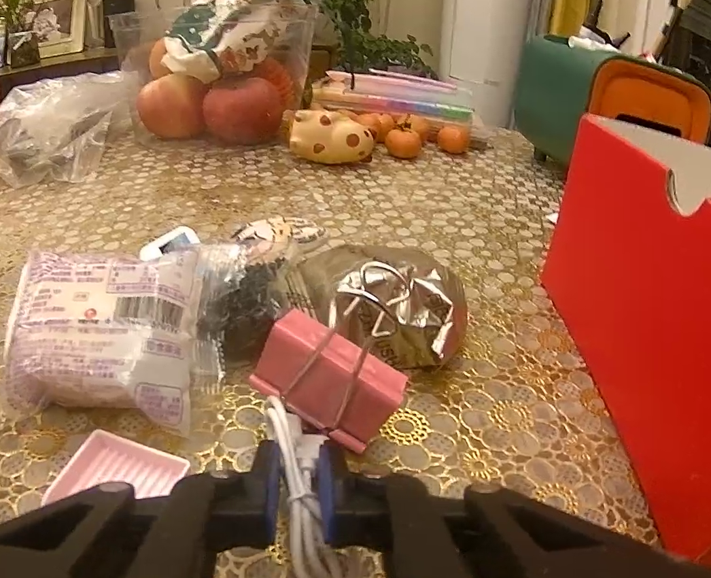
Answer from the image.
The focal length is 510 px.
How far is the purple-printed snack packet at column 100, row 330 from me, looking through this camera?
The purple-printed snack packet at column 100, row 330 sits about 172 mm away.
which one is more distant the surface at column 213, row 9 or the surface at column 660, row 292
The surface at column 213, row 9, by depth.
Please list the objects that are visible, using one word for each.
Clip, cable, packet, tray, box, fruit, bag, plant, tablecloth, gripper
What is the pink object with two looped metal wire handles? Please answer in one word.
Clip
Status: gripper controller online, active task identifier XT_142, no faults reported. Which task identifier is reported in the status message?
XT_142
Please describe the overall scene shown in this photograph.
A gripper faces a cluttered table covered with a patterned cloth, holding a bundled white cable near a pink clip and several packaged items. A tall red box stands on the right. Behind these are a clear container of large round fruit, small orange fruits, a spotted animal-shaped object and a green and orange container.
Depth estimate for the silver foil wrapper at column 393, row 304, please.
It's roughly 215 mm from the lens.
